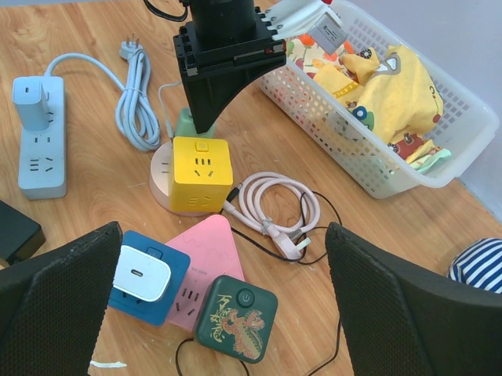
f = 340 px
Would sliding the yellow cube at (201, 171) a little rightward in the image bring it nearer to the plug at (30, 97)?
no
Suppose the white charger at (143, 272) is rotated so it points at the plug. Does it then point right or left in the camera's view?
left
If someone accidentally deleted half the image and the white charger survived, which half went, right or left?
right
Would a student be correct in claiming the camera is closer to the white charger than to the yellow cube at (201, 171)?
yes
